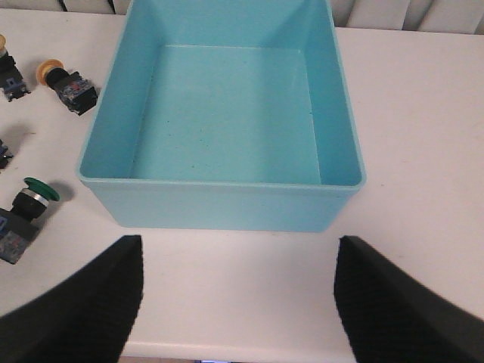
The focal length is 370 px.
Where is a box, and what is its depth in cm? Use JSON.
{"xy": [222, 130], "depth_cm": 45.7}
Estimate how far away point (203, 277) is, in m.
0.359
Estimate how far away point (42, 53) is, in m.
0.527
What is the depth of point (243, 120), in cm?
46.8
